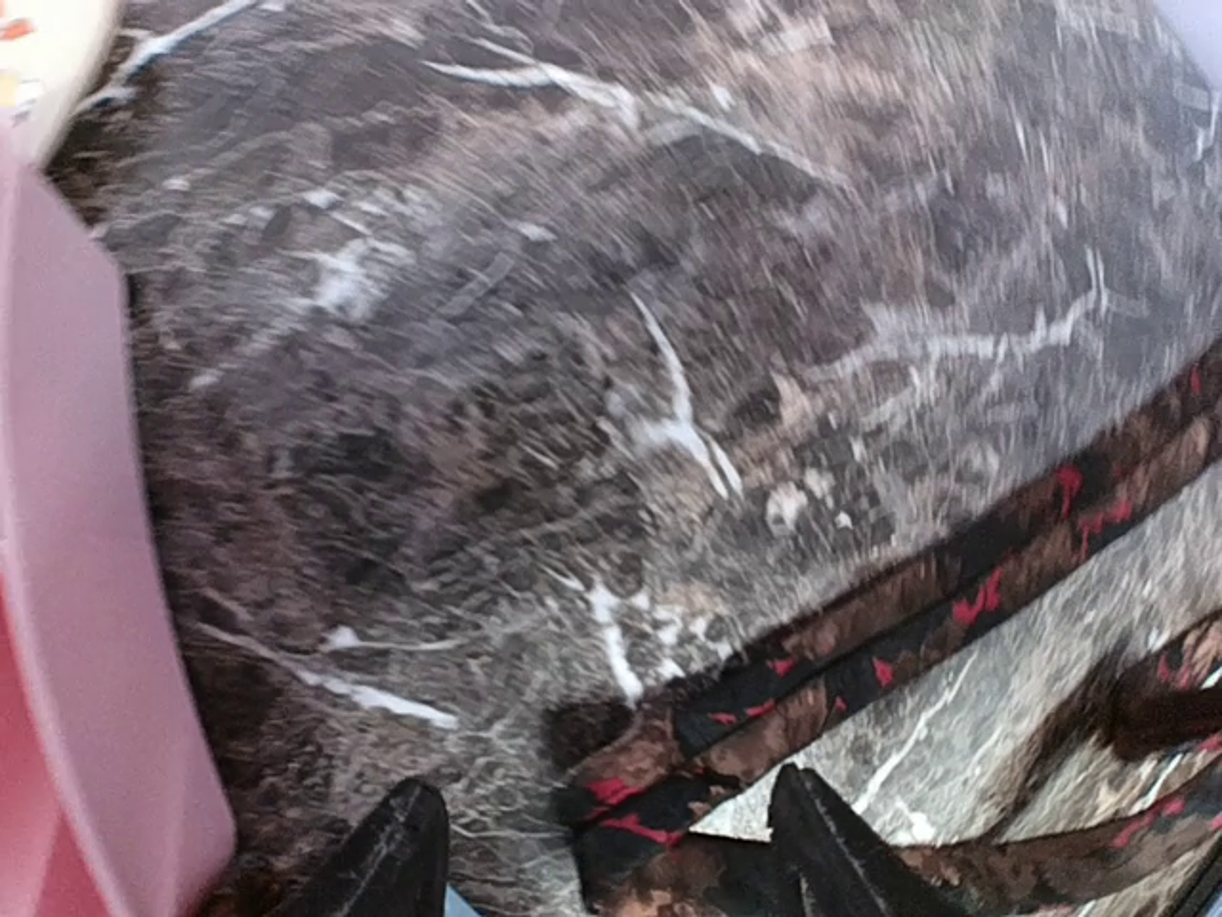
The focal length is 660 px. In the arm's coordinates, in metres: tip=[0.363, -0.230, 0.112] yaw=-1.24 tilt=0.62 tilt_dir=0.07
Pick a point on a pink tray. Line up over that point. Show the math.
Pink tray: at (117, 822)
Spot straight below the gripper: (550, 702)
Error right in the picture ≈ -0.101 m
Error up in the picture ≈ -0.019 m
Picture right, in the arm's axes = (cos(yaw), sin(yaw)) = (cos(-1.24), sin(-1.24)) = (0.325, -0.946)
Picture up, in the arm's axes = (-sin(yaw), cos(yaw)) = (0.946, 0.325)
Move = error right × picture right + error up × picture up = -0.101 × (0.325, -0.946) + (-0.019) × (0.946, 0.325) = (-0.051, 0.089) m
Target = tip + move = (0.363, -0.230) + (-0.051, 0.089) = (0.312, -0.141) m
Length of the move = √((-0.051)² + 0.089²) = 0.103 m
Already lined up (within 0.02 m)? 0.103 ≥ 0.02, so no
